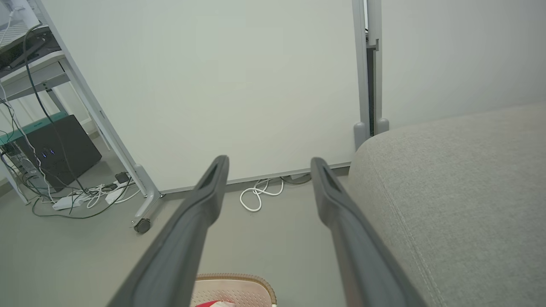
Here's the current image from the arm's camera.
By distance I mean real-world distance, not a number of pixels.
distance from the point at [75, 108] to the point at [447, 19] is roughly 125.8in
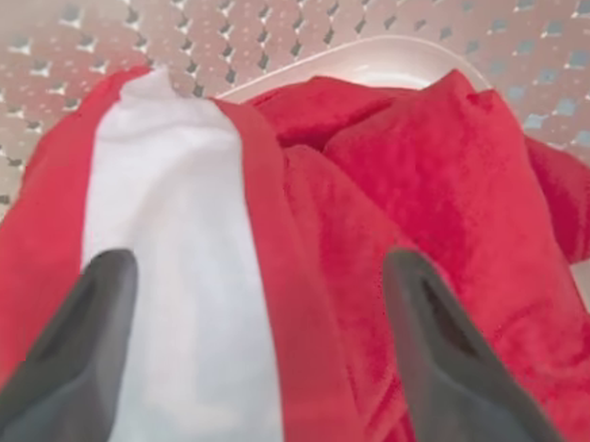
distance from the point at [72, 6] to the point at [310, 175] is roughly 2.7in
